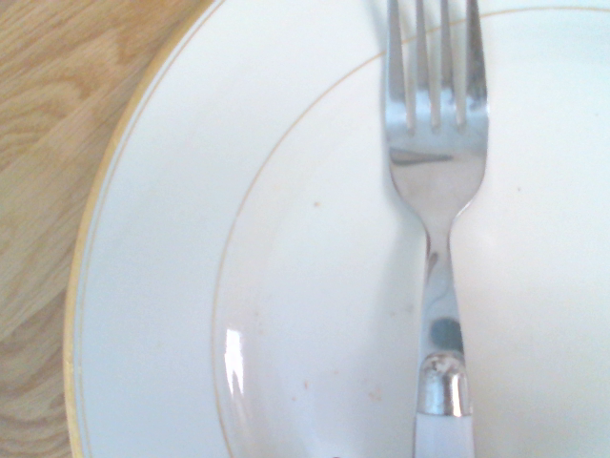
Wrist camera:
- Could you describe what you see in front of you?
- I see a close view of part of a pale plate, with a fork lying on it and its tines pointing toward the top of the photo. The plate has a few small brownish specks on it, and the tabletop shows at the left.
- Work out how far the surface at 231,375 is from the camera's viewpoint. Use inches.
- 6.5 inches
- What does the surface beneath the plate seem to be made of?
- It seems to be made of wood, as a grain pattern is visible.
- Give me the range from the camera to the fork near 439,182. Use inches.
- 6.5 inches
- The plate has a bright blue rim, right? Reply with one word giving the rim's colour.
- Gold
- Measure how far the fork near 439,182 and the surface at 186,236 are from each other. Use inches.
- 2.9 inches
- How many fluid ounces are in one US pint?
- There are 16 US fluid ounces in one US pint.
